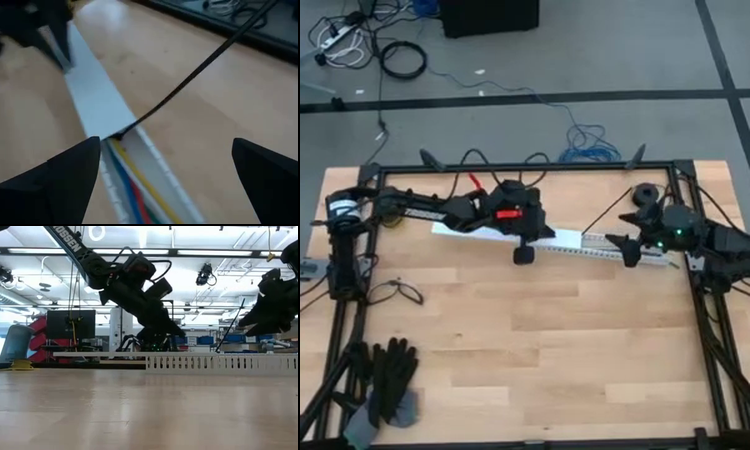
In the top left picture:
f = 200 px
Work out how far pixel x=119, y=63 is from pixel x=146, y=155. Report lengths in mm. 199 mm
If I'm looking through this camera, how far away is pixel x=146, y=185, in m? 0.207 m
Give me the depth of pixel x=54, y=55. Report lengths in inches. 8.5 in
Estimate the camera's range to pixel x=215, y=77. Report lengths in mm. 293 mm
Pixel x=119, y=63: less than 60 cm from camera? Yes
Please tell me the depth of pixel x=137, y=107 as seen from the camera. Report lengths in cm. 28.6 cm
